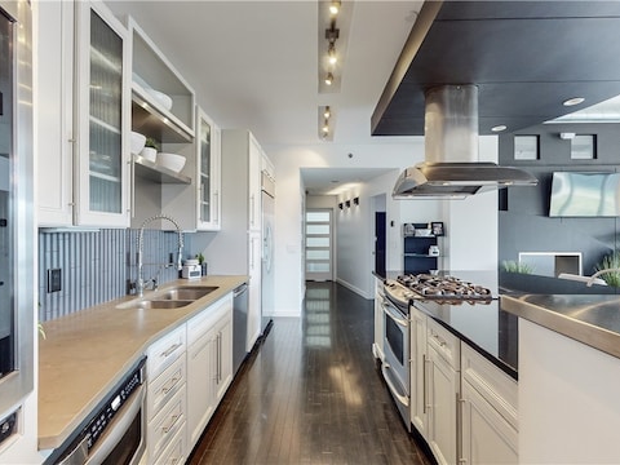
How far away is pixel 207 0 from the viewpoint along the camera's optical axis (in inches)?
91.6

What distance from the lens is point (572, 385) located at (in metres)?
0.81

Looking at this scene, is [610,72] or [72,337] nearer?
[72,337]

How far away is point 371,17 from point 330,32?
301 mm

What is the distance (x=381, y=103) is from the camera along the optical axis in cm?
321

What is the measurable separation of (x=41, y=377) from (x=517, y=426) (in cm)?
157

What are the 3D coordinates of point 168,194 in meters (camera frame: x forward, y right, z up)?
(3.05, -1.20, 0.33)

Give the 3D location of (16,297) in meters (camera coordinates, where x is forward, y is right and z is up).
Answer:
(0.69, -0.56, -0.12)

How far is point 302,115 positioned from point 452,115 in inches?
95.8

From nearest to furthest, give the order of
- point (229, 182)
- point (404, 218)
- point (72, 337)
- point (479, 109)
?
1. point (72, 337)
2. point (479, 109)
3. point (229, 182)
4. point (404, 218)

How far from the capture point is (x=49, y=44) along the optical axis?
1342 mm

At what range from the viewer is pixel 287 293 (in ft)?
20.0

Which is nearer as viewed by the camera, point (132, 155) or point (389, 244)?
point (132, 155)

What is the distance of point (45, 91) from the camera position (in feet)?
4.31

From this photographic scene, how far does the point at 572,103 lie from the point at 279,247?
4371 mm

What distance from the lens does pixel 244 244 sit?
3.93 m

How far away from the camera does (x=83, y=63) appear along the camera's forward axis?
1513mm

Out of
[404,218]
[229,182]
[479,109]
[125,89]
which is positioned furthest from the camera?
[404,218]

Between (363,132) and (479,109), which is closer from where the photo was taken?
(479,109)

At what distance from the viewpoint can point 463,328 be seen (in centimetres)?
165

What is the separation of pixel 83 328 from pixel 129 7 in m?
2.09

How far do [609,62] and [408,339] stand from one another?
2065 mm

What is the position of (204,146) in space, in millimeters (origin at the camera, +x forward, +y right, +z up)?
(3381, -992, 811)
